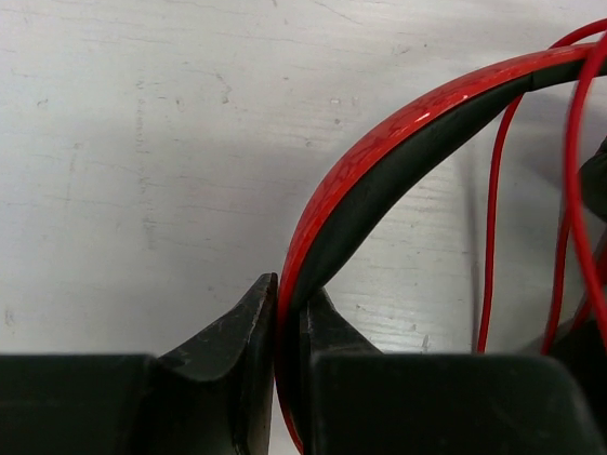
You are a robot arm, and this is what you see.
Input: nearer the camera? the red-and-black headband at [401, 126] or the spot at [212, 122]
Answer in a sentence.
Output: That would be the red-and-black headband at [401, 126].
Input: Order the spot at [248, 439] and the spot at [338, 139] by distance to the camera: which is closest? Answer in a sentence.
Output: The spot at [248, 439] is nearer the lens.
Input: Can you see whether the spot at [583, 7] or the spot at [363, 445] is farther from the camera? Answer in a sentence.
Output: The spot at [583, 7] is farther.
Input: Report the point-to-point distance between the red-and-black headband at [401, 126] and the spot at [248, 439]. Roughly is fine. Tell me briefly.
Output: Estimated: 8 cm.
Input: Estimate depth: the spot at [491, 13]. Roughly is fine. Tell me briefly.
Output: Close to 16 cm.
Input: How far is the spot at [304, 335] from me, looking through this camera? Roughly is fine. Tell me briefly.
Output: Somewhere near 9 cm.
